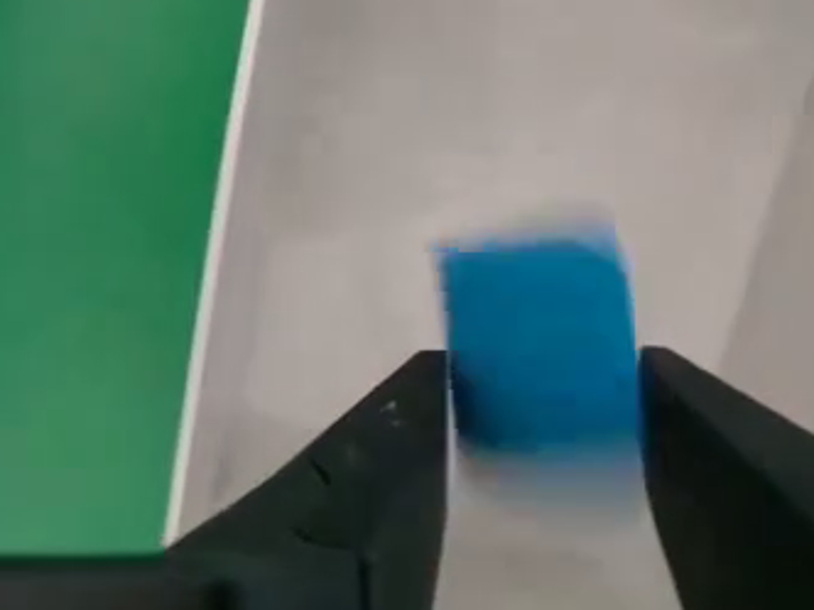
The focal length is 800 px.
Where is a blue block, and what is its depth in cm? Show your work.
Location: (530, 331)
Opposite edges: (450, 356), (633, 338)
Size in pixels = √((633 − 450)² + (356 − 338)²) = 184 px
Real size ≈ 2.2 cm
Depth = focal length × real size ÷ size in pixels = 800 × 2.2 ÷ 184 = 9.6 cm
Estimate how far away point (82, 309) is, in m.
0.180
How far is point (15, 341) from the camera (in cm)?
17.8
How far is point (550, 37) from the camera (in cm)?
18.5
